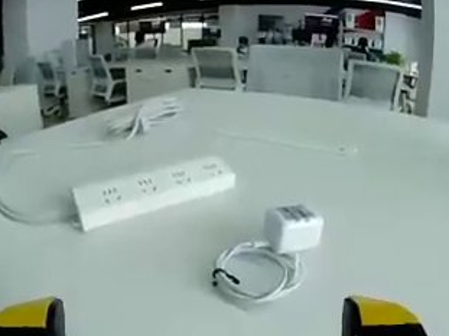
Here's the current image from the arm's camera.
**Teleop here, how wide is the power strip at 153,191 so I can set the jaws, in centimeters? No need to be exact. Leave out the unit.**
5

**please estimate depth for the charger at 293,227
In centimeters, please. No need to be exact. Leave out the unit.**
26

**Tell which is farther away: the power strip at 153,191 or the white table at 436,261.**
power strip

